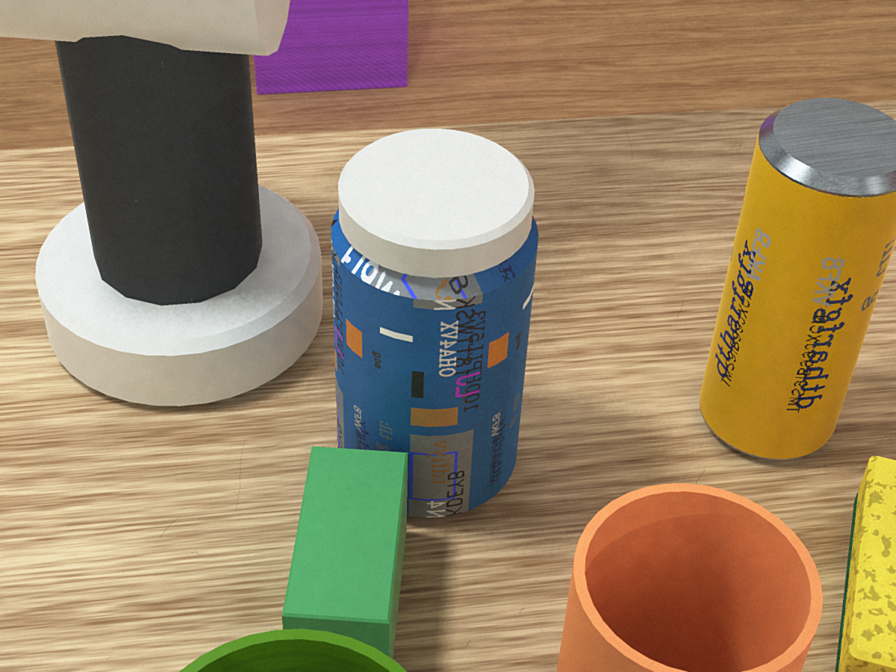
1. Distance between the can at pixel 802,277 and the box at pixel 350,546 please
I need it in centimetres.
17.5 cm
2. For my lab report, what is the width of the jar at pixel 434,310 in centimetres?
6.5 cm
